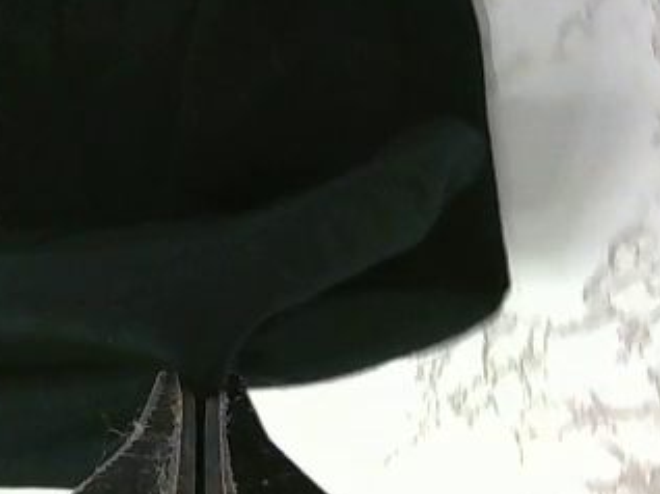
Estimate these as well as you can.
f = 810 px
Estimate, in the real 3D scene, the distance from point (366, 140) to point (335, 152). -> 1.4 cm
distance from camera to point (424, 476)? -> 36.4 cm
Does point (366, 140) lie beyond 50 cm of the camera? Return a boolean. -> false
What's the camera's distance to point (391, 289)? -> 31.3 cm
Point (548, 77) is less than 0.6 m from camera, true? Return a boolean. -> true
